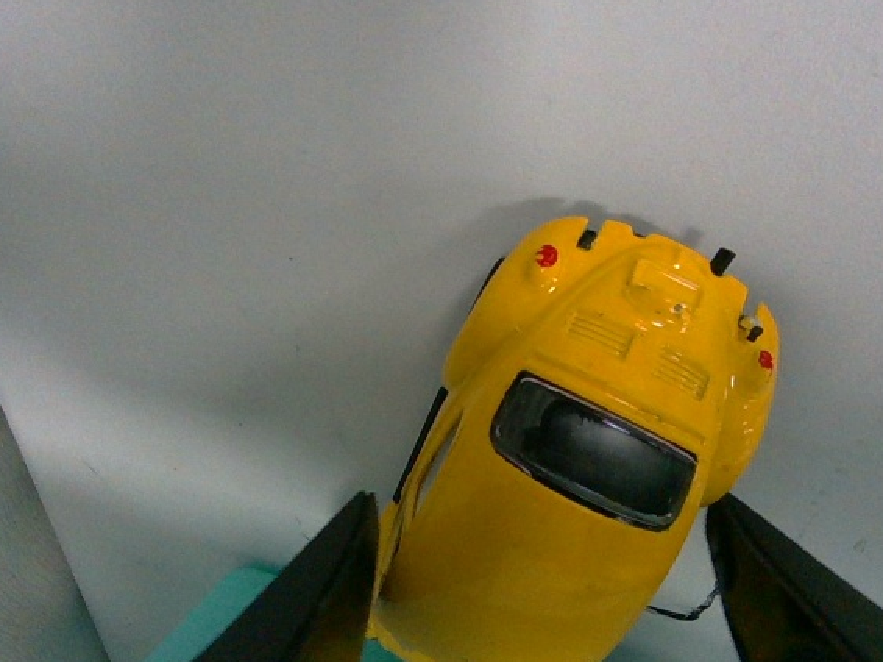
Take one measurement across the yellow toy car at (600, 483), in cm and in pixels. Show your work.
Physical span ≈ 3.9 cm
Edge pixels: (442, 404), (690, 528)
Span in the image = √((690 − 442)² + (528 − 404)²) = 277 px
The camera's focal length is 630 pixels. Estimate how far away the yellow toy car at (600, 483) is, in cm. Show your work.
Depth = focal length × physical span / span in the image = 630 × 3.9 / 277 = 8.9 cm
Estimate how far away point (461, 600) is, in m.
0.09
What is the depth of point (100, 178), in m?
0.13
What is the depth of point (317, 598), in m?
0.07
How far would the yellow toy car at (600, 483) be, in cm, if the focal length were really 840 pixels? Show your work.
Depth = focal length × physical span / span in the image = 840 × 3.9 / 277 = 11.8 cm
